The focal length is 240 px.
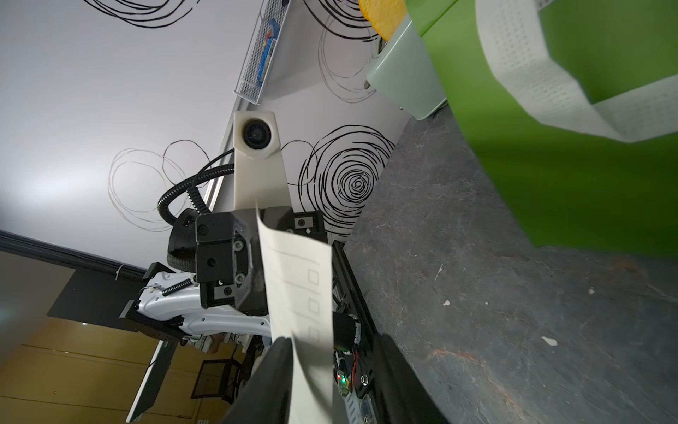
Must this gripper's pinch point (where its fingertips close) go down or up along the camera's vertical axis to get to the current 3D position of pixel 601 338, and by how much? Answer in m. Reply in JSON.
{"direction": "down", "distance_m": 0.045}

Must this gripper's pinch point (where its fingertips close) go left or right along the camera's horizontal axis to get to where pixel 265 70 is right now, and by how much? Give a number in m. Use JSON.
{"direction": "left", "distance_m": 0.157}

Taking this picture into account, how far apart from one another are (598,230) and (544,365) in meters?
0.13

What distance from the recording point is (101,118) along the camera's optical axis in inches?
21.60

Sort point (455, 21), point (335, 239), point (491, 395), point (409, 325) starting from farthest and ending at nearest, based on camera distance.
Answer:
point (335, 239), point (409, 325), point (491, 395), point (455, 21)

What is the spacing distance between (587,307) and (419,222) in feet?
0.80

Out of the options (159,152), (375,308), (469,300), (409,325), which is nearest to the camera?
(469,300)

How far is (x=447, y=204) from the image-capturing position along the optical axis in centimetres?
38.6

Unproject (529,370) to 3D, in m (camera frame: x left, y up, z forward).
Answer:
(-0.186, -0.140, 0.223)

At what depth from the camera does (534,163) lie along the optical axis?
17.1 centimetres

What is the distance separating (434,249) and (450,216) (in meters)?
0.06

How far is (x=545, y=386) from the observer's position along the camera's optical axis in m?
0.21

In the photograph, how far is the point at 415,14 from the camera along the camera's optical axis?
0.583 feet

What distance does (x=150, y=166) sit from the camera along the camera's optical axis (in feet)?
1.97

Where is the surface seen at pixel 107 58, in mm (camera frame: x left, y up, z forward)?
(490, 309, 515)

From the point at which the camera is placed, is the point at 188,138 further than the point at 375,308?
Yes

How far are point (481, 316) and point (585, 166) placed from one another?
0.19 meters

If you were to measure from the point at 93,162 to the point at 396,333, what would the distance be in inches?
30.35

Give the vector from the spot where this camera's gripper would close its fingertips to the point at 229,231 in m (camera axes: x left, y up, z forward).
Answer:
(0.079, 0.036, 0.085)

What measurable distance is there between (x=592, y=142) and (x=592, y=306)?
5.77 inches

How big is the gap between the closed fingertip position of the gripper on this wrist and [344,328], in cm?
40.8

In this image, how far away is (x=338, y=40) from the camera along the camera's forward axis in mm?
580

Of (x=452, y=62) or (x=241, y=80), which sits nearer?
(x=452, y=62)

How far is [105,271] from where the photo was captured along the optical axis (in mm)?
663

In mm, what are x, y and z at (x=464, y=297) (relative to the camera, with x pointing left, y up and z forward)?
(-171, -104, 306)

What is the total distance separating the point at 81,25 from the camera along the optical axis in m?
0.49

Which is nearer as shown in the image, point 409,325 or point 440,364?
point 440,364
